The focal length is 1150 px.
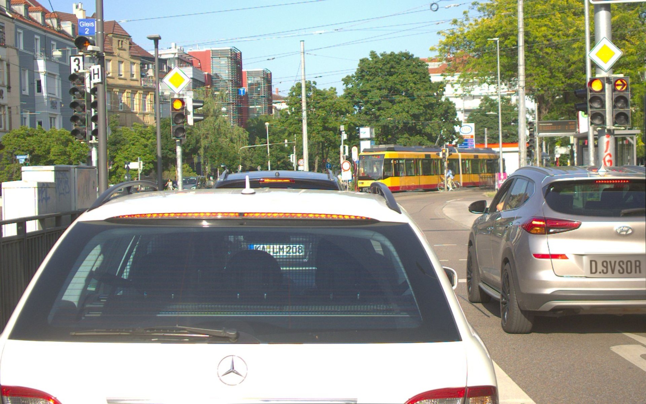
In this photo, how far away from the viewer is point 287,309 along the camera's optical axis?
3453mm

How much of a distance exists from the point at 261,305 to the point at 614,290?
760cm

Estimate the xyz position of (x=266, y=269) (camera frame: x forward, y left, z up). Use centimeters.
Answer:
(362, 17, -22)

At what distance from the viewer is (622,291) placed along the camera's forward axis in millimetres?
10347

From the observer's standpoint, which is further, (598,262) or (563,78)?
(563,78)

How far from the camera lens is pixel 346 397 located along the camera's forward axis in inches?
130

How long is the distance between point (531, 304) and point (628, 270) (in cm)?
93

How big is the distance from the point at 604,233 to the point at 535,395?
2560 mm

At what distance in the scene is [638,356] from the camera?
32.6 ft

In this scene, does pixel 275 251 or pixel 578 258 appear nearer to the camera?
pixel 275 251

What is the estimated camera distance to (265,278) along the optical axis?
3.60 m

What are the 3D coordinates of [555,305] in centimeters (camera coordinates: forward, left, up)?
(1046, -213, -97)

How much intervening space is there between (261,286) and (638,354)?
24.0 ft

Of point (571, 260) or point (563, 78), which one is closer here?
point (571, 260)

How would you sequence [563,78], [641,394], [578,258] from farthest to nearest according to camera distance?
[563,78]
[578,258]
[641,394]

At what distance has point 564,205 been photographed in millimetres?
10593

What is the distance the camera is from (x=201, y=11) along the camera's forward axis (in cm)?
2282

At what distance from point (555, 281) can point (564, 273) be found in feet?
0.35

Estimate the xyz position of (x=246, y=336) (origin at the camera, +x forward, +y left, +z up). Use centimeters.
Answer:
(336, 22, -40)

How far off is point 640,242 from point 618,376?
5.82ft

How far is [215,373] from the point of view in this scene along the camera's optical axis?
331cm

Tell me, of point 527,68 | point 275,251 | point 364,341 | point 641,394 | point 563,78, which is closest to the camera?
point 364,341

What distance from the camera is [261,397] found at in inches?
129
